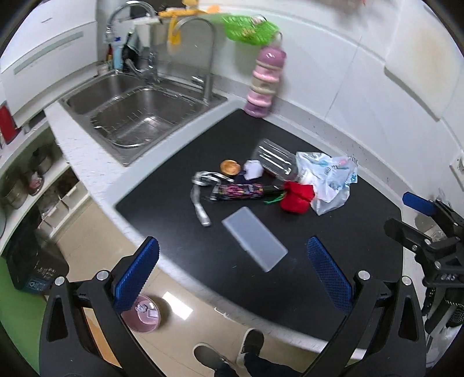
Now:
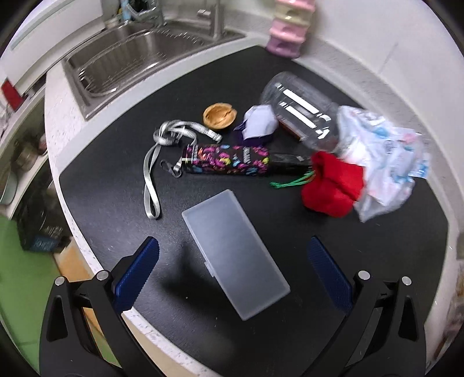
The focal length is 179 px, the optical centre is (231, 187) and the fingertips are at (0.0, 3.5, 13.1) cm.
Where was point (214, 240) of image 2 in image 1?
[243, 232]
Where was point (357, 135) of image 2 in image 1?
[307, 168]
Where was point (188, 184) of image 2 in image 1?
[221, 206]
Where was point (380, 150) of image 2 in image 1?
[322, 173]
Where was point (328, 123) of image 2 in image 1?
[290, 165]
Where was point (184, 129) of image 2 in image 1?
[211, 176]
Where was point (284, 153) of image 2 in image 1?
[269, 185]
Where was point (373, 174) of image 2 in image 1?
[319, 187]
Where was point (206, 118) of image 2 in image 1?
[222, 169]
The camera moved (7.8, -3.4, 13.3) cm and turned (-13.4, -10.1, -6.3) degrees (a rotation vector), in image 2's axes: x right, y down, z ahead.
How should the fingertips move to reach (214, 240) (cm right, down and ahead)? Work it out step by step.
In image 1: (243, 232)
Lens distortion: small
Without the rotation = (243, 232) rotated by (13.4, 10.1, 6.3) degrees = (272, 193)
Disparity in x = 272 - 214 = 58 px
Pixels from centre = 272 - 231 = 41 px
Depth = (focal length × move right - pixels from centre × move ahead) / disparity = (179 × 7.8 - 41 × 13.3) / 58 = (1396.2 - 545.3) / 58 = 850.9 / 58 = 14.7 cm
Right of the camera ≈ -1.5 cm
Down from the camera ≈ 4.5 cm
Offset = (right, down, depth) - fingertips = (-1.5, 4.5, 14.7) - (0.0, 3.5, 13.1) = (-1.5, 1.0, 1.6) cm
Is that point where the fingertips would close? maybe
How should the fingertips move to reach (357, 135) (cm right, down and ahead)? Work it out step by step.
In image 1: (307, 168)
Lens distortion: too large to triangulate
Estimated depth ≈ 17.4 cm
Right of the camera ≈ 15.5 cm
Down from the camera ≈ -6.4 cm
Offset = (right, down, depth) - fingertips = (15.5, -6.4, 17.4) - (0.0, 3.5, 13.1) = (15.5, -9.9, 4.3) cm
Is that point where the fingertips would close? no
